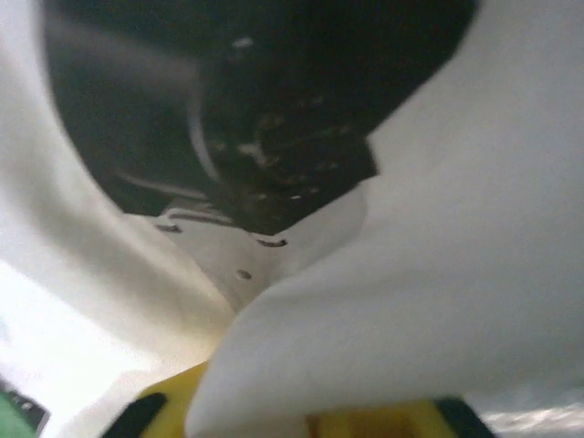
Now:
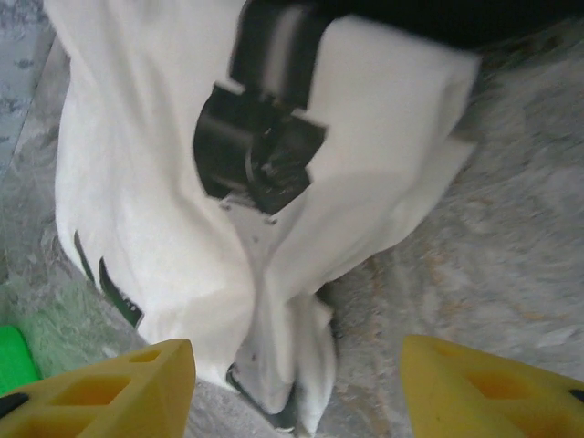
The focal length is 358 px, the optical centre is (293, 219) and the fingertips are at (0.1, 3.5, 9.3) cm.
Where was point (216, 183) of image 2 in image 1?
[136, 189]
